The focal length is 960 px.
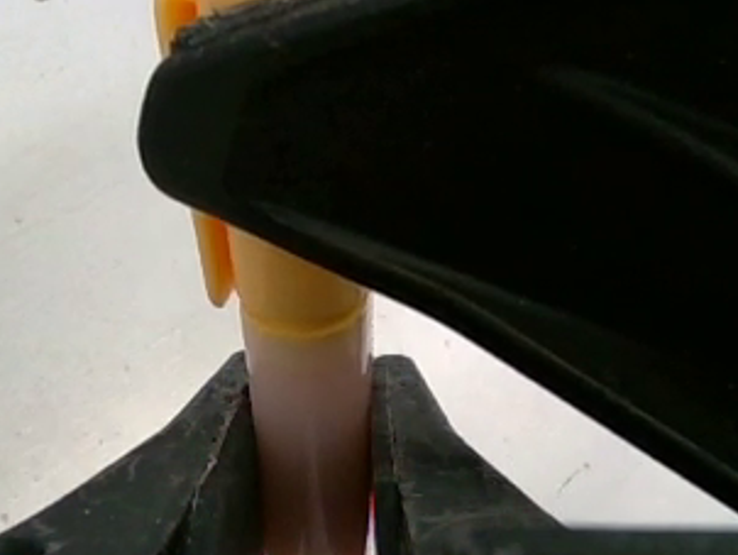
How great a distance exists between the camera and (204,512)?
87 millimetres

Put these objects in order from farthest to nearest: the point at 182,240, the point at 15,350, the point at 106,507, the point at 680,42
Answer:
the point at 182,240 > the point at 15,350 > the point at 106,507 > the point at 680,42

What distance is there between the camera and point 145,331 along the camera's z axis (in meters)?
0.387

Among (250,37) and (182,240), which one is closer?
(250,37)

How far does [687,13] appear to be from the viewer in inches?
2.53

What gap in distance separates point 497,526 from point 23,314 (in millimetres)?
326

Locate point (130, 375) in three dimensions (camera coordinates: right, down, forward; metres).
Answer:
(-0.094, 0.038, 0.377)

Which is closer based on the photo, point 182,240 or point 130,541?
point 130,541

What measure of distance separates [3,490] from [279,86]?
0.308 meters

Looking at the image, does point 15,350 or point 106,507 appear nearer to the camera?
point 106,507

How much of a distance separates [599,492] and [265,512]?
0.361 meters

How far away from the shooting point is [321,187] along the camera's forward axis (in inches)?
3.12

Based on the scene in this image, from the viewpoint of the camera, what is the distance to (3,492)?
34.2 centimetres

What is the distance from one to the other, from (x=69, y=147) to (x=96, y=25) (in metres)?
0.070

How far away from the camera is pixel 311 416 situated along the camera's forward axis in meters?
0.109

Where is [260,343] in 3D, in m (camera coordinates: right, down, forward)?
(-0.012, 0.007, 0.104)

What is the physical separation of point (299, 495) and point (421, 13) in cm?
6.6

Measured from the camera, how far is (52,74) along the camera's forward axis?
1.391 feet

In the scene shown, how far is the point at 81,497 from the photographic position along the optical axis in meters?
0.087

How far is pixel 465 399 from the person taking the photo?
425 mm

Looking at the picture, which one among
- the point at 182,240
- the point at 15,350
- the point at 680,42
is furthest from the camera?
the point at 182,240

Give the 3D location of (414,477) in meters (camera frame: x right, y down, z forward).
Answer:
(0.004, 0.020, 0.094)
